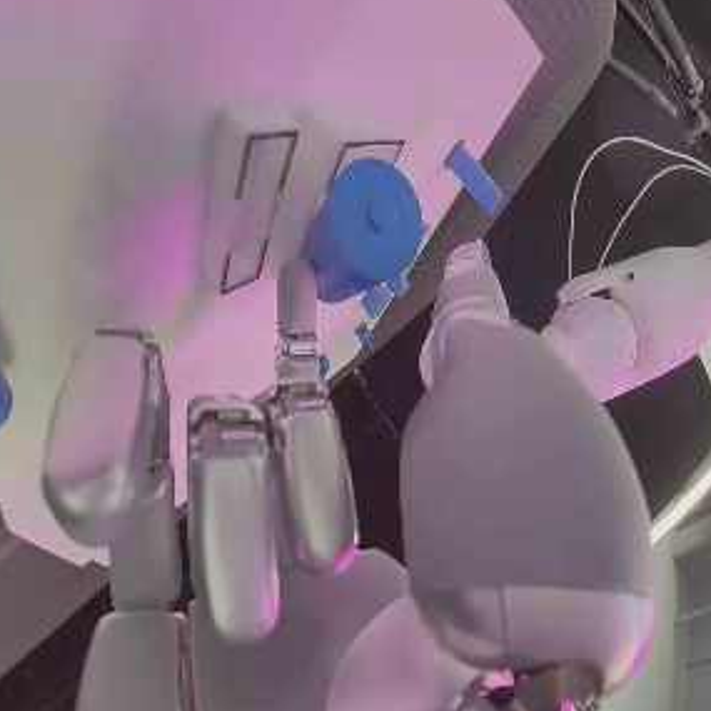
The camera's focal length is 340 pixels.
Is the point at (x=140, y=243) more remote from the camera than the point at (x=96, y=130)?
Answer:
yes
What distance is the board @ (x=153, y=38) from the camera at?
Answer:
2.1 in
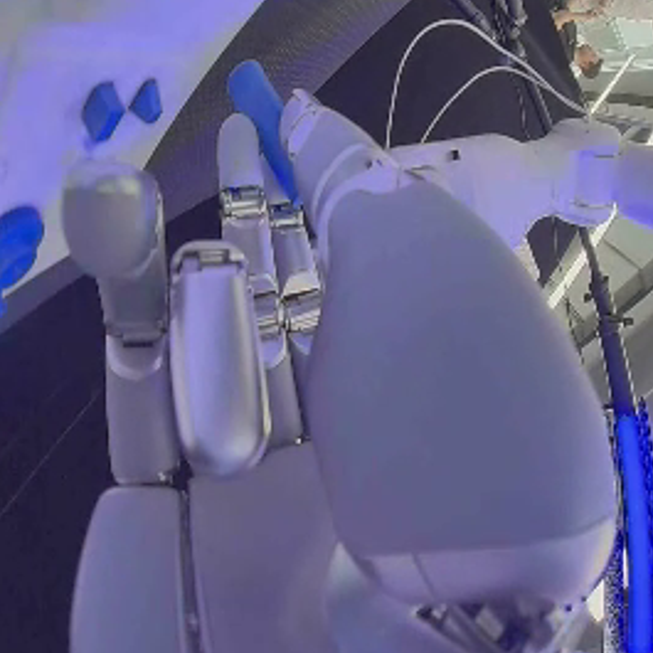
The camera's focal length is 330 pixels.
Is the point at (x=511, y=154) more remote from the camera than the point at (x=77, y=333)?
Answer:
no
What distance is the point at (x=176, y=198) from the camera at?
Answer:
18.1 in
